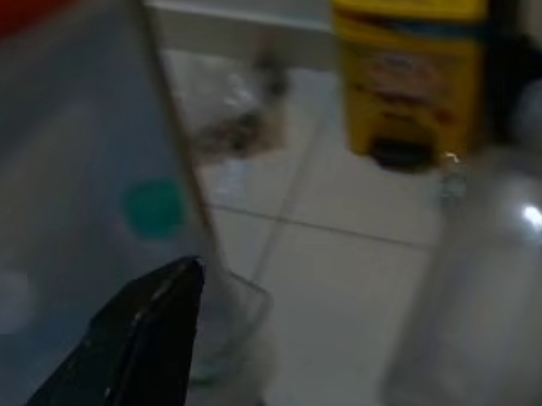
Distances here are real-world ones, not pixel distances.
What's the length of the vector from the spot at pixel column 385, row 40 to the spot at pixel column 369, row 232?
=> 25.7 cm
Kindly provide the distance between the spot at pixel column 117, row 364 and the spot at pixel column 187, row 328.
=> 2.3 cm
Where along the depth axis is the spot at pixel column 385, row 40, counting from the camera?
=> 85.3 cm
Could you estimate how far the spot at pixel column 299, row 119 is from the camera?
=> 105.6 cm
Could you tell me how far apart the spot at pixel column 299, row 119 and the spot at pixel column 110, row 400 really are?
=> 99.4 cm
